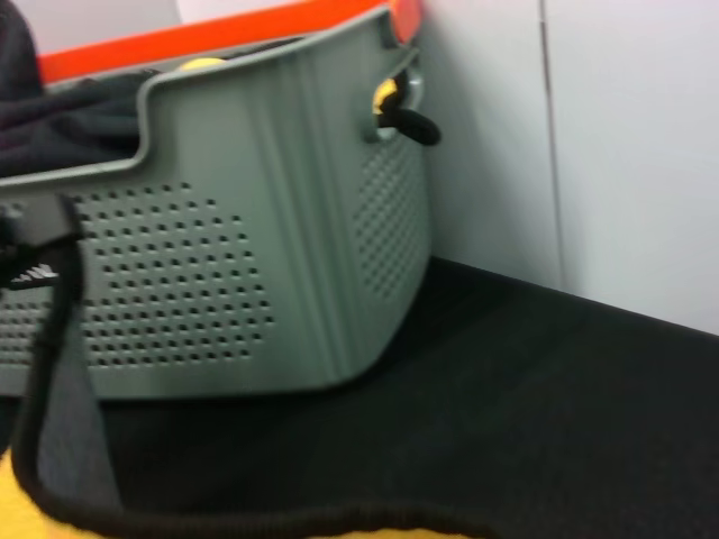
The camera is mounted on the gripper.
the box @ (248,271) observed depth:
35.2 centimetres
